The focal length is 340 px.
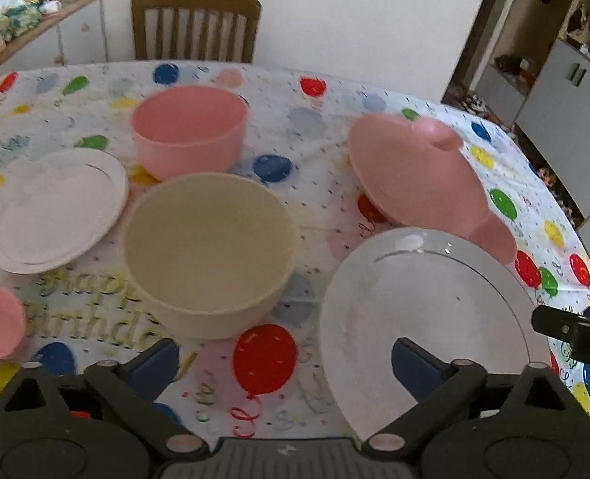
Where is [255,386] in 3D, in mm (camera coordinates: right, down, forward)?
(-25, 95, 207)

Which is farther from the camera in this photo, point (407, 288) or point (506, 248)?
point (506, 248)

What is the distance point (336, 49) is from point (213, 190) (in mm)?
1068

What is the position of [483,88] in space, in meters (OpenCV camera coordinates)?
(1.648, -1.342, 2.486)

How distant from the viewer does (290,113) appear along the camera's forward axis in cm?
41.4

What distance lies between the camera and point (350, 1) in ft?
3.07

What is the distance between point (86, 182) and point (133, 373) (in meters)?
0.26

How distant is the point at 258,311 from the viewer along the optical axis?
0.642ft

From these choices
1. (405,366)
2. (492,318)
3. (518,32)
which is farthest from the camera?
(518,32)

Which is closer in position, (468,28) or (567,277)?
(567,277)

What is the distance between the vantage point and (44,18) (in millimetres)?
600

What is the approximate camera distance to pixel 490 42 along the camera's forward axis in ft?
7.34

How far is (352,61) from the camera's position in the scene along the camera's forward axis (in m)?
1.11

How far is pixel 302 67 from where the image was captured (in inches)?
44.39

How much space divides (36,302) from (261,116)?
316mm

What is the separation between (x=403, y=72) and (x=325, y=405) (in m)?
1.26

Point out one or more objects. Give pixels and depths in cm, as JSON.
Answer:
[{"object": "pink mouse-eared plate", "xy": [419, 183], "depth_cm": 37.2}, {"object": "large white plate", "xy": [424, 316], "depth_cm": 26.0}, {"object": "cream bowl", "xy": [209, 252], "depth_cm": 24.6}, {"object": "wooden chair", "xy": [195, 26], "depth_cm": 95.3}, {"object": "pink bowl", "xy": [189, 132], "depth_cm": 33.4}, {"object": "small white plate", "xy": [52, 210], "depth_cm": 26.2}]

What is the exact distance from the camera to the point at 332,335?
0.693 feet
